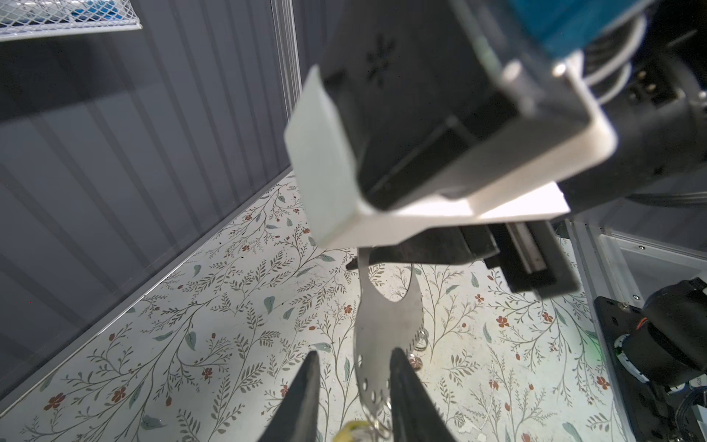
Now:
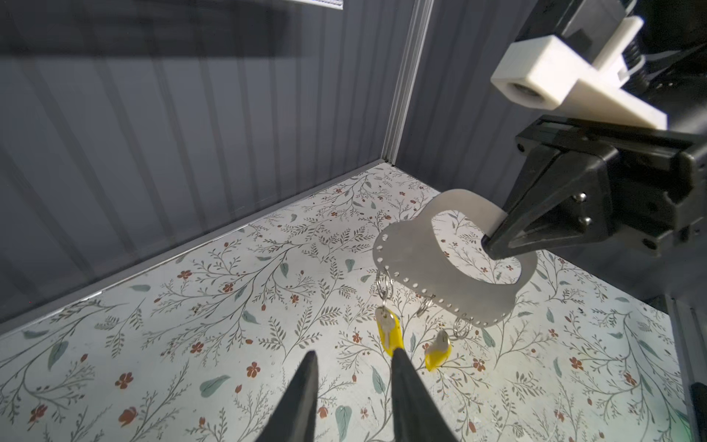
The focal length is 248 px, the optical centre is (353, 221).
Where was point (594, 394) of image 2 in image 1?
[521, 346]
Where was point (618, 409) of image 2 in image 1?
[541, 352]
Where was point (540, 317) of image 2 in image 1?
[466, 286]
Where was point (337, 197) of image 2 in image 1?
[247, 226]
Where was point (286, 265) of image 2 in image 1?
[193, 334]
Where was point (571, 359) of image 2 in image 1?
[498, 319]
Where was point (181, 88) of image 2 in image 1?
out of view
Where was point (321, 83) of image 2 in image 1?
[180, 110]
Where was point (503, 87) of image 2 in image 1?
moved
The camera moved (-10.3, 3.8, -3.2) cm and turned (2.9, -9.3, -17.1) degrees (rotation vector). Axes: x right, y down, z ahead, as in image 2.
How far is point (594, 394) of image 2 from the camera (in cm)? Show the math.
Same point in image 1: (521, 346)
Lens distortion: small, but non-square pixels can throw off triangulation
Depth by eye: about 35.4 cm
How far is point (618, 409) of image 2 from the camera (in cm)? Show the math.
Same point in image 1: (541, 352)
Lens distortion: small, but non-square pixels can throw off triangulation
Depth by eye: about 34.4 cm
